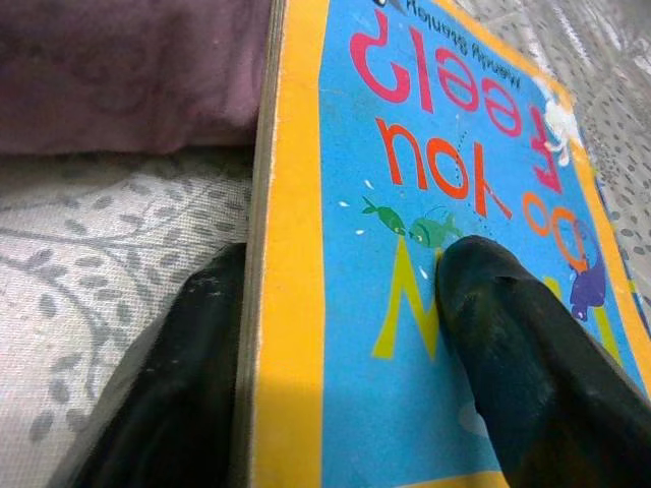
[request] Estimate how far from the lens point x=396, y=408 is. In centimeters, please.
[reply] Somewhere near 8.2 centimeters.
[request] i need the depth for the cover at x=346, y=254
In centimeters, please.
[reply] About 8.7 centimeters.
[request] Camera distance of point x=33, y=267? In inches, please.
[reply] Close to 3.3 inches.
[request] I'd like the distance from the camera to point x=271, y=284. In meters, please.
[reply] 0.073 meters.
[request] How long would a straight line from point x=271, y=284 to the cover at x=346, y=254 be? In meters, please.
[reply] 0.020 meters
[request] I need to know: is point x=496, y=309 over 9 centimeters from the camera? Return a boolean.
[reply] false
